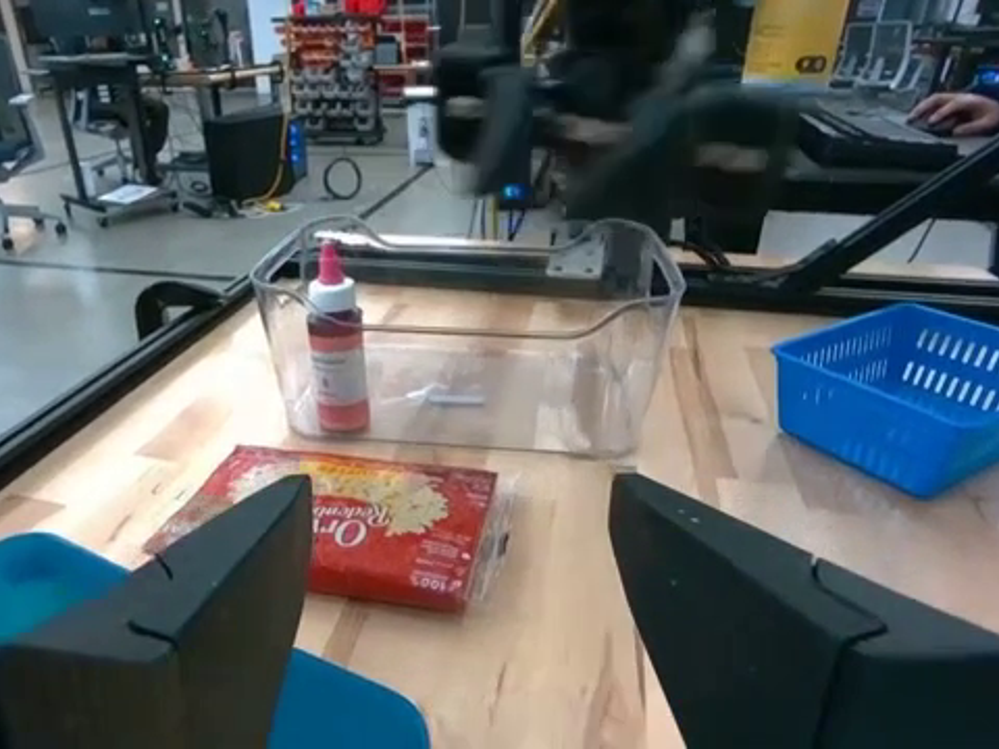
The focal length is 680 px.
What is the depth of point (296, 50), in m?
5.150
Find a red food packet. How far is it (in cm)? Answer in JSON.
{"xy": [411, 519], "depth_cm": 33.0}
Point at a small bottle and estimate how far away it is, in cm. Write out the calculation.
Pixel: (338, 315)
Endpoints: (327, 242), (344, 430)
Size in the image = √((344 − 327)² + (430 − 242)²) = 189 px
Real size ≈ 11.5 cm
Depth = focal length × real size ÷ size in the image = 680 × 11.5 ÷ 189 = 41.4 cm
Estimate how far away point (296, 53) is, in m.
5.150
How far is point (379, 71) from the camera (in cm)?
525.7
